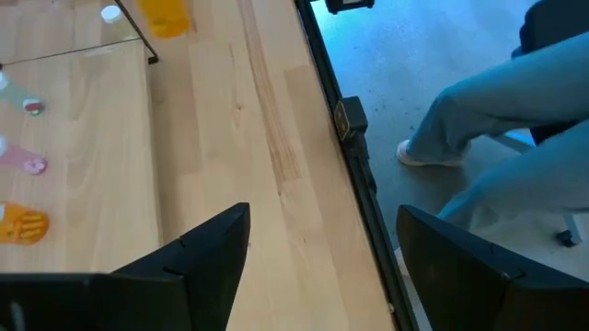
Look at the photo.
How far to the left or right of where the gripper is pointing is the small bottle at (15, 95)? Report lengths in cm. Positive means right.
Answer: -35.7
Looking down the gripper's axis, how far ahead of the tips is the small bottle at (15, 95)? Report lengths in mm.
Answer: 273
